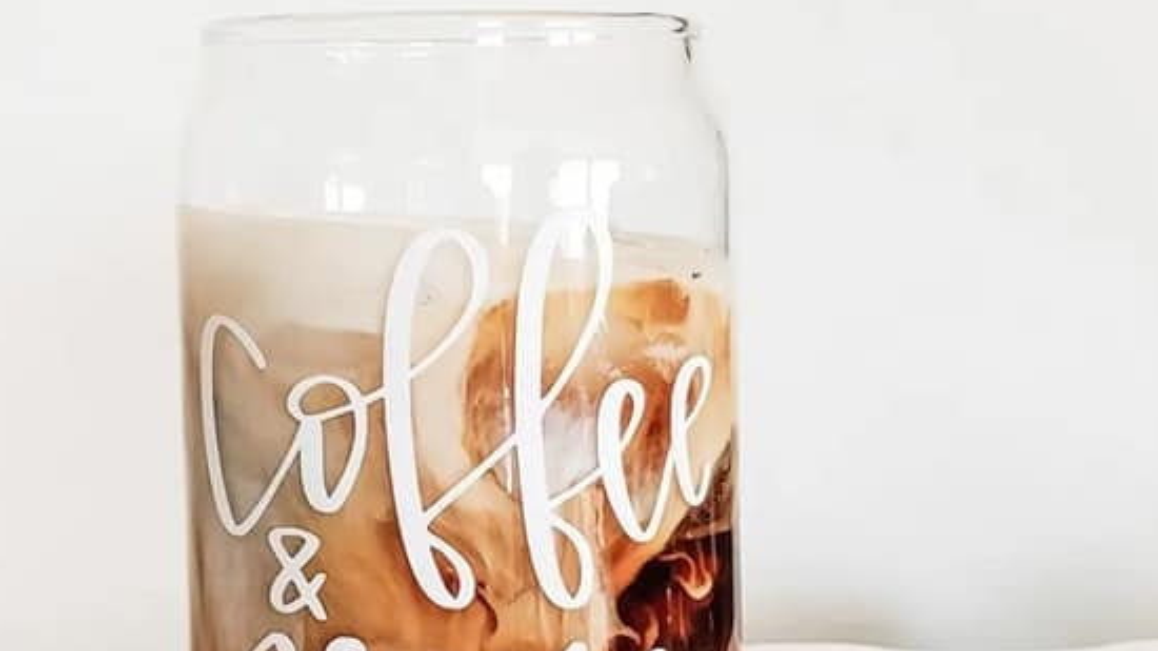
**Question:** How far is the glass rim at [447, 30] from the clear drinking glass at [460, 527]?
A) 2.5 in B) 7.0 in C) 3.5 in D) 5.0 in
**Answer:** A)

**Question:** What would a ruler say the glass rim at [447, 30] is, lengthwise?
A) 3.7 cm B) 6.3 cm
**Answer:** B)

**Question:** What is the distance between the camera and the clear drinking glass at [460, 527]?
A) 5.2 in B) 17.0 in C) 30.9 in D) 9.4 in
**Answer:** B)

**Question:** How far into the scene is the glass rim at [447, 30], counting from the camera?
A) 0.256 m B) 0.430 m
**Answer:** B)

